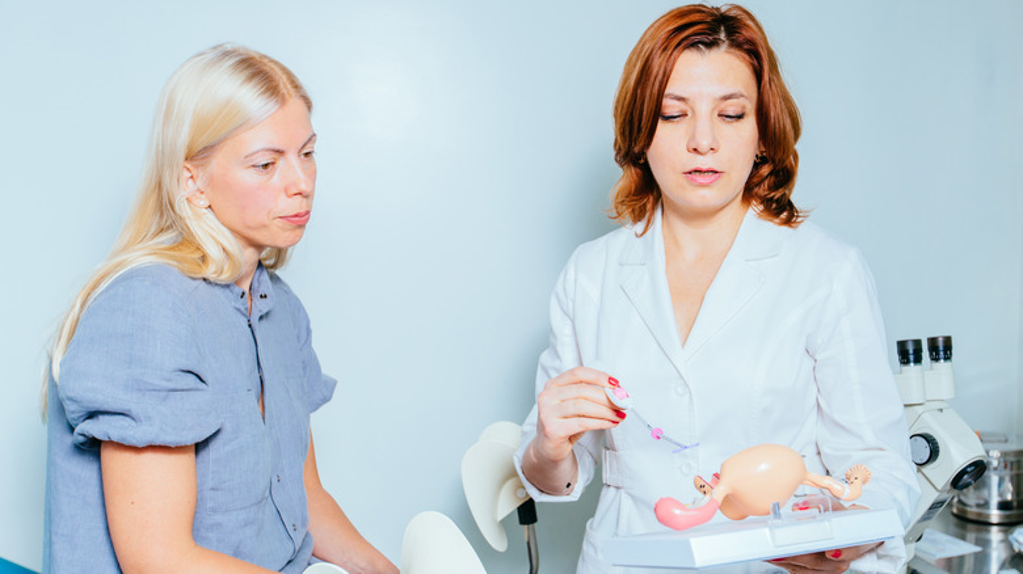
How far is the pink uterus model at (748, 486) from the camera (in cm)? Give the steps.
Edges: (654, 508), (870, 471)
Physical span ≈ 26.2 cm
Span in the image = √((870 − 654)² + (508 − 471)²) = 219 px
Focal length ≈ 840 px
Depth = focal length × physical span / span in the image = 840 × 26.2 / 219 = 100.5 cm
